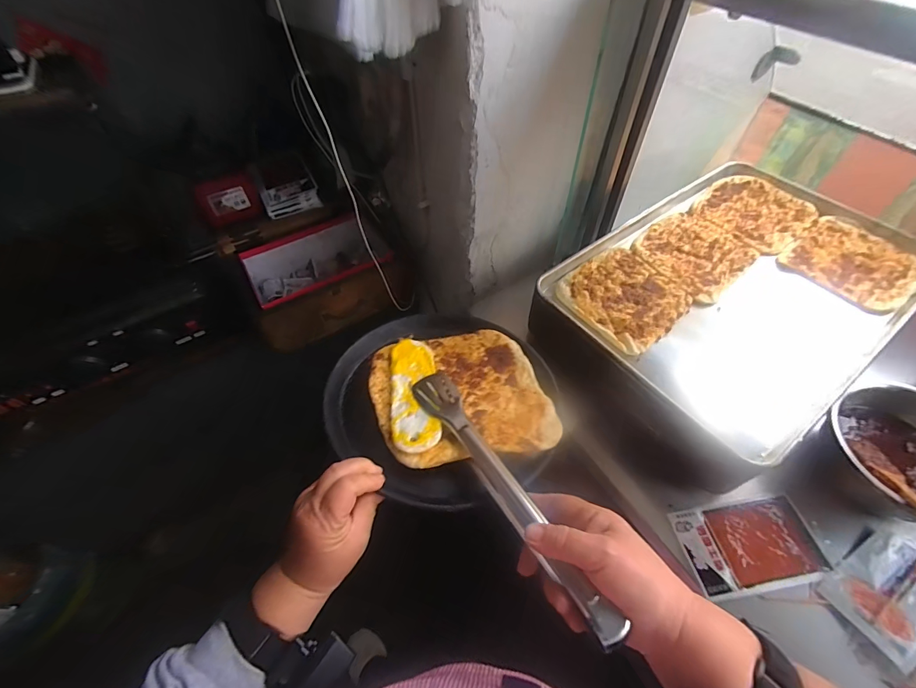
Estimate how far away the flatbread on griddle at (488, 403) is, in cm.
43.9
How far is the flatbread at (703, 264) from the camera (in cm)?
70.9
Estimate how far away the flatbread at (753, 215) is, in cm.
76.3
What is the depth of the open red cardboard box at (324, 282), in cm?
88.4
